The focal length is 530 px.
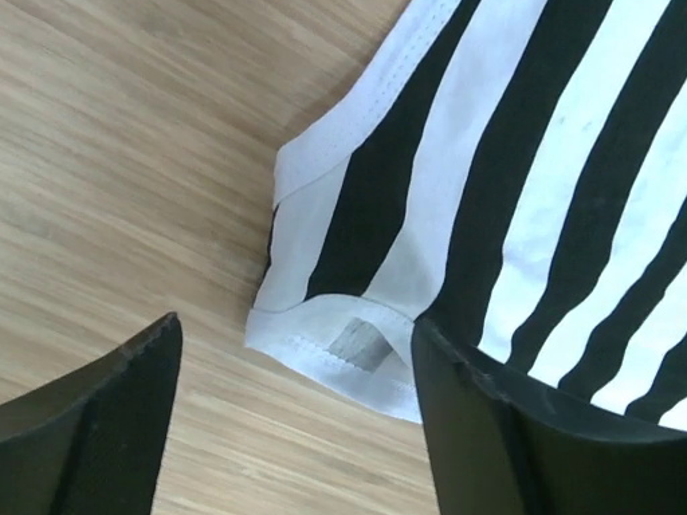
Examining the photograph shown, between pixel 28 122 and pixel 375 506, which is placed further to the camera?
pixel 375 506

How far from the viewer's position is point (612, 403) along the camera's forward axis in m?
0.208

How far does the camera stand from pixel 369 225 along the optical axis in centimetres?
16.6

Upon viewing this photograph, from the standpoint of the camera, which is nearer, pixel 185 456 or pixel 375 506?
pixel 185 456

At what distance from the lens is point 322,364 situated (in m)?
0.180

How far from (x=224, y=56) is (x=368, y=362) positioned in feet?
0.355

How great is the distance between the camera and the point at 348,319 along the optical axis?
175mm

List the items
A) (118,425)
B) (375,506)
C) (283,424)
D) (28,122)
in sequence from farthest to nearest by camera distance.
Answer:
(375,506) → (283,424) → (28,122) → (118,425)

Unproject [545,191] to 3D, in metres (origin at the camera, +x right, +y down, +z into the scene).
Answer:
(0.064, -0.021, 0.170)

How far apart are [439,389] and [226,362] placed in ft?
0.272

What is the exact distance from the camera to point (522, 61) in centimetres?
15.7

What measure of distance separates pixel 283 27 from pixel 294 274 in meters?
0.073

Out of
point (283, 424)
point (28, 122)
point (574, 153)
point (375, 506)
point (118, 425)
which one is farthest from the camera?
point (375, 506)

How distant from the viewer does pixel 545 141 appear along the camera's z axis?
16.5cm

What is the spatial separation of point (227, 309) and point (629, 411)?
15.9 centimetres

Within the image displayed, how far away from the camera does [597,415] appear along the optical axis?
0.082m

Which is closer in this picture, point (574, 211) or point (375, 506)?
point (574, 211)

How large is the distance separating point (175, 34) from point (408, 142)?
0.074m

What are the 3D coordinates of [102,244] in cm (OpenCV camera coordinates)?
(-7.4, -0.4, 15.7)

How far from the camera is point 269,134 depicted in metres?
0.157

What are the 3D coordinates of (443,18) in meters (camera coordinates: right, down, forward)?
(0.028, -0.068, 0.152)

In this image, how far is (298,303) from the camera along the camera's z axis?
17.0 cm

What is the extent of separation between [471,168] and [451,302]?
0.144 feet
